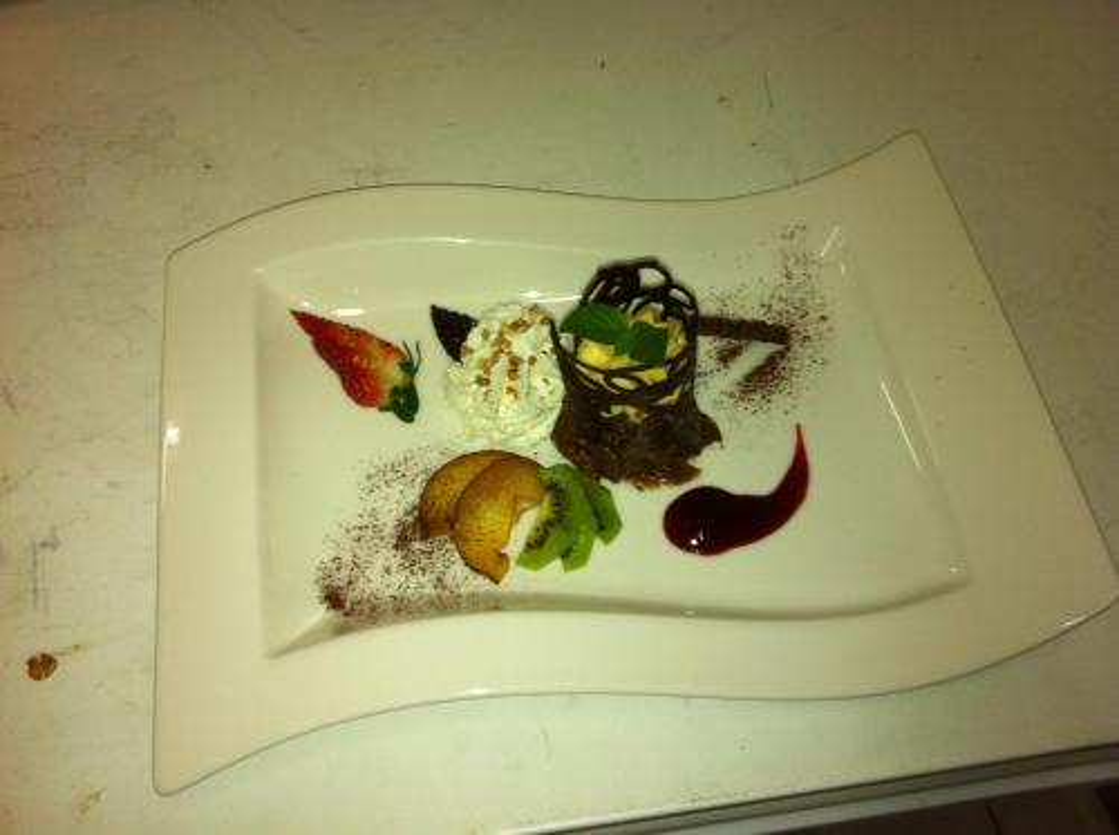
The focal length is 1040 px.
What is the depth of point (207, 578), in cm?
32.3
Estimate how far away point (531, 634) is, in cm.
31.2
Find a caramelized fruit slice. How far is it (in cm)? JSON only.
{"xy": [495, 511], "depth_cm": 34.7}
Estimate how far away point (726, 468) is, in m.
0.368
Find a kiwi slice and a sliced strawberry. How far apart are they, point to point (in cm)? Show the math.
Kiwi slice: pixel (549, 529), depth ≈ 35.3 cm
Sliced strawberry: pixel (365, 366), depth ≈ 37.5 cm
Offset across the image ≈ 8.7 cm
Depth offset = 37.5 − 35.3 = 2.2 cm
Straight-line distance = √(offset across the image² + depth offset²) = √(8.7² + 2.2²) = 9.0 cm
